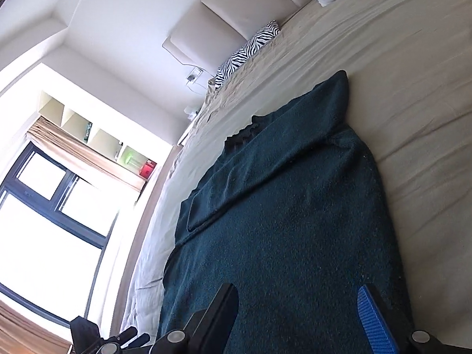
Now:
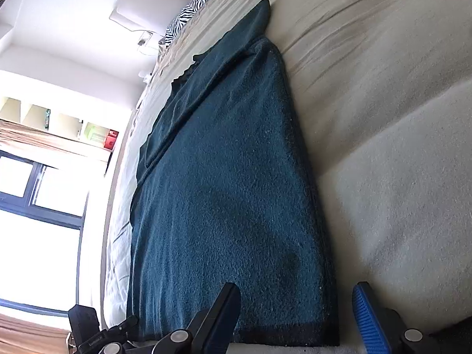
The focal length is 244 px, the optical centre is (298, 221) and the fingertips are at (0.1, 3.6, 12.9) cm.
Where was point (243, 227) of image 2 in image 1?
out of view
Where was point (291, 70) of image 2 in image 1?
[392, 194]
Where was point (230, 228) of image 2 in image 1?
out of view
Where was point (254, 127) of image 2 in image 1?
[345, 262]
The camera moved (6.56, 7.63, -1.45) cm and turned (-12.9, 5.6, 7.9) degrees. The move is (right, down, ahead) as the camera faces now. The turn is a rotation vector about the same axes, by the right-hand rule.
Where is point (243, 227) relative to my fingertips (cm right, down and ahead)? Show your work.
Same point in image 1: out of view, so can't triangulate
Depth ≈ 21.0 cm
Right of the camera = (x − centre x) × depth / focal length = (243 − 298) × 21.0 / 244 = -4.7 cm
Down from the camera = (y − centre y) × depth / focal length = (227 − 221) × 21.0 / 244 = 0.5 cm
Offset = (right, down, depth) − fingertips = (-4.7, 0.5, 21.0) − (0.1, 3.6, 12.9) = (-4.8, -3.1, 8.1) cm
If I closed now, would that point be between the fingertips? no
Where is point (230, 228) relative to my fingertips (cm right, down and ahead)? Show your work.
Same point in image 1: out of view, so can't triangulate
Depth ≈ 22.2 cm
Right of the camera ≈ -6.4 cm
Down from the camera ≈ 0.6 cm
Offset = (right, down, depth) − fingertips = (-6.4, 0.6, 22.2) − (0.1, 3.6, 12.9) = (-6.5, -3.0, 9.3) cm
If I closed now, would that point be between the fingertips? no
